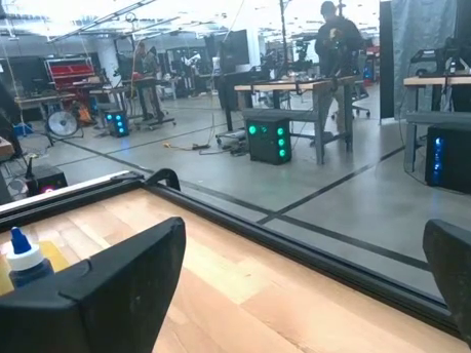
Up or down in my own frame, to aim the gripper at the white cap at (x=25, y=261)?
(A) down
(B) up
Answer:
(A) down
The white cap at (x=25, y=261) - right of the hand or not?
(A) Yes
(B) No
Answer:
(B) No
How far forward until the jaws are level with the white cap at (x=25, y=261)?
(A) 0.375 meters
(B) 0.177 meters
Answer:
(B) 0.177 meters
